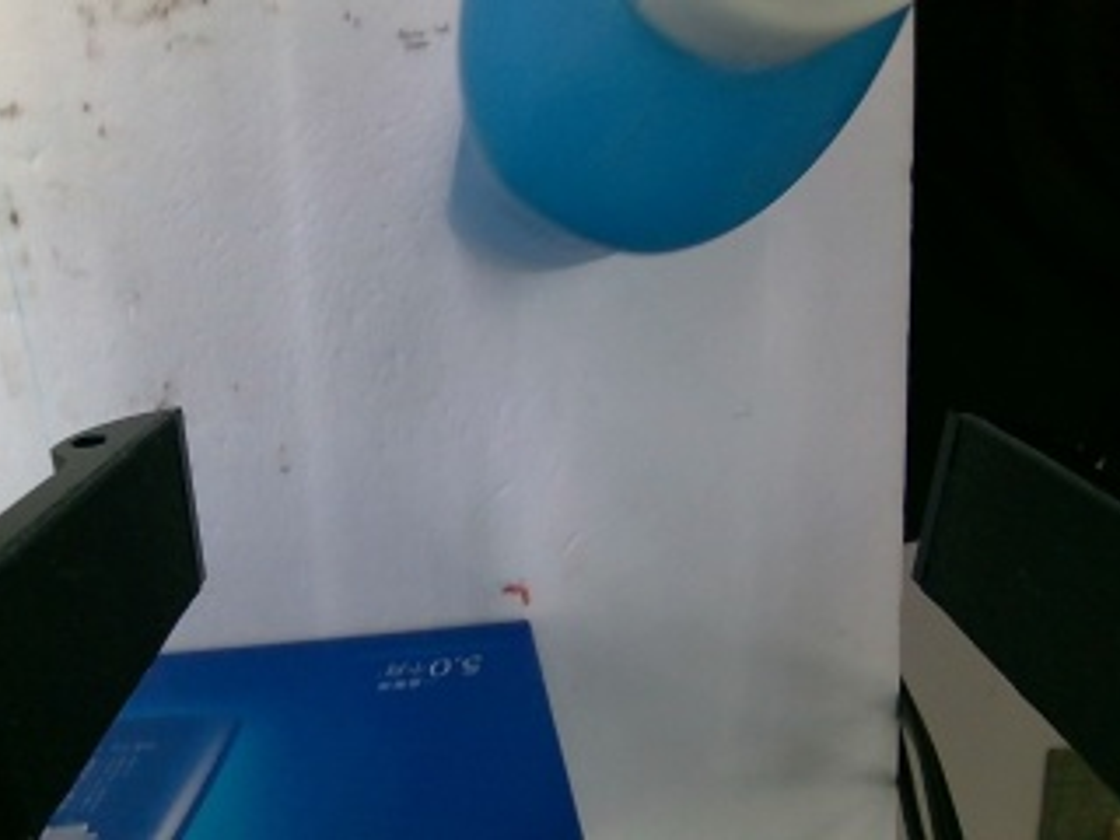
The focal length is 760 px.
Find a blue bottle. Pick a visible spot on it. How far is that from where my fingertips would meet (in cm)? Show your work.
Where the fingertips would meet: at (555, 470), depth ≈ 11.4 cm
Blue bottle: at (656, 120), depth ≈ 8.3 cm
Ahead = object depth − fingertip depth = 8.3 − 11.4 = -3.1 cm
Right of the fingertips ≈ 0.9 cm
Down from the fingertips ≈ -4.0 cm
Total distance = √(ahead² + right² + down²) = √((-3.1)² + 0.9² + (-4.0)²) = 5.1 cm
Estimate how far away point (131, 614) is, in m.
0.083
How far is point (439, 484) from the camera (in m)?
0.263
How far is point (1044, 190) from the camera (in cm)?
32.0
